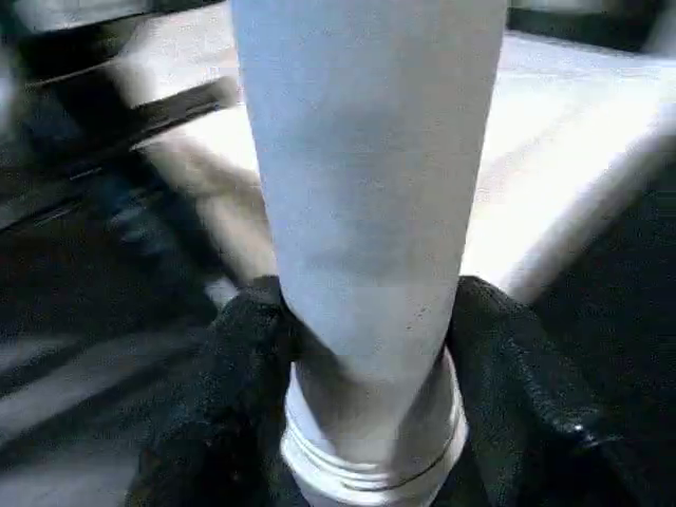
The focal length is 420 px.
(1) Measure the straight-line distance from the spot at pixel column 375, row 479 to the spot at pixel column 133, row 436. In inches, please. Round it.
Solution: Roughly 4 in.
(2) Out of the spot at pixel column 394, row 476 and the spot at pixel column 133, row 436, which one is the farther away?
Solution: The spot at pixel column 133, row 436.
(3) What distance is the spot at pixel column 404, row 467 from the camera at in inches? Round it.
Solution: Roughly 4 in.
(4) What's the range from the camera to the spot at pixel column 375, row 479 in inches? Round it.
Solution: Roughly 4 in.
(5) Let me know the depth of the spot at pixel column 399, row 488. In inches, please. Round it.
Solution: Roughly 4 in.
